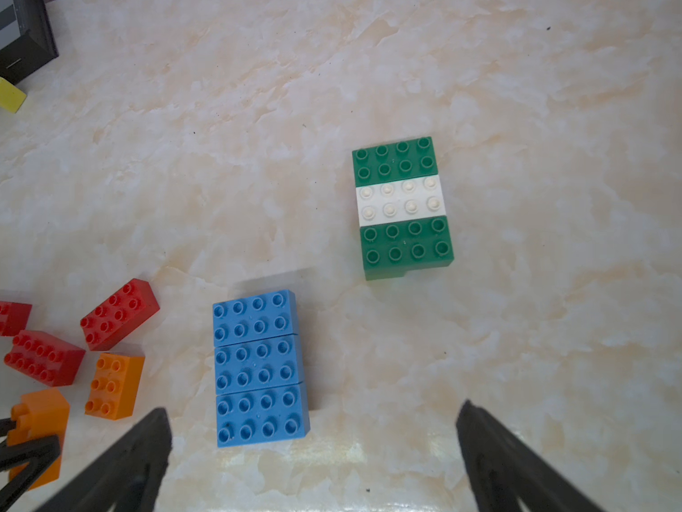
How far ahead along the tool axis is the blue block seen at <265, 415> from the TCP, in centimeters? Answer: ~8.1cm.
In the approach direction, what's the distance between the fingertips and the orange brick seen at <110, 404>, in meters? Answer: ~0.113m.
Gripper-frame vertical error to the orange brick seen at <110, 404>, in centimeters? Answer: 12.7cm down.
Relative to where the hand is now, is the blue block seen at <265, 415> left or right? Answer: Left.
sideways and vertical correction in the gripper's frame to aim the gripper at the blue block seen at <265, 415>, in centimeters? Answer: 3.8cm to the left / 9.8cm down.
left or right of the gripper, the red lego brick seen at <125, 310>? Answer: Left.
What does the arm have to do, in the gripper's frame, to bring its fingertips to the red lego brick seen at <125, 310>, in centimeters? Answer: 18.1cm to the left / 7.6cm down / 16.7cm forward.
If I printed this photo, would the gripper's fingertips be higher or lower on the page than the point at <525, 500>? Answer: Higher.
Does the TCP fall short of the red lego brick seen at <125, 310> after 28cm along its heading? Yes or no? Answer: No.
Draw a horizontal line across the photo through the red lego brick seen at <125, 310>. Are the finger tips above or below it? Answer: Below.
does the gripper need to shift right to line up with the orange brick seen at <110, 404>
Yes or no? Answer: No.
